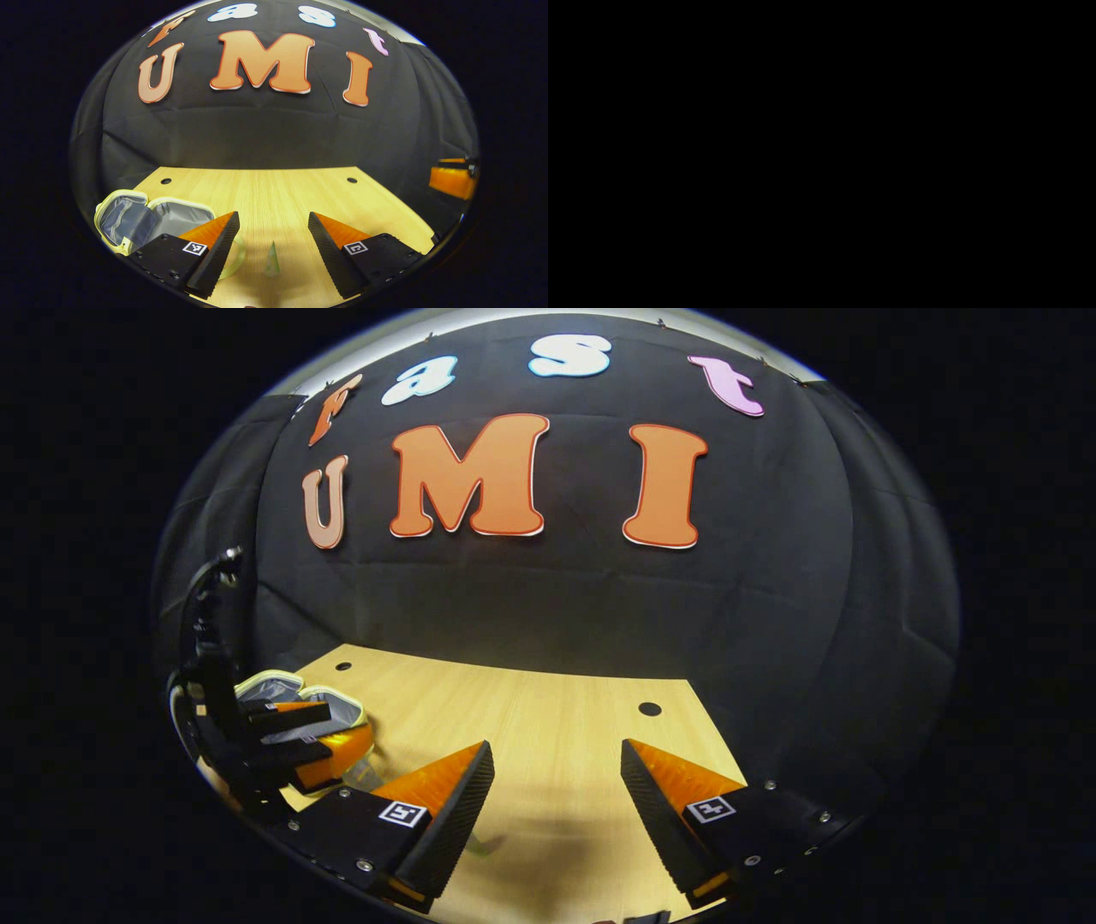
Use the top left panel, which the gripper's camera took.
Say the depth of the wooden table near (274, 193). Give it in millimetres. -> 508 millimetres
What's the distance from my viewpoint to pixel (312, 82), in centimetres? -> 45.2 centimetres
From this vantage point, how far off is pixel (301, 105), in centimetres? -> 51.7 centimetres
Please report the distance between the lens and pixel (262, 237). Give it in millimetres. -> 299 millimetres
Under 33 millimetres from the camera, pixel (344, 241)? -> no
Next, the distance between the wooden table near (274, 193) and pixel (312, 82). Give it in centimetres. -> 51.6 centimetres
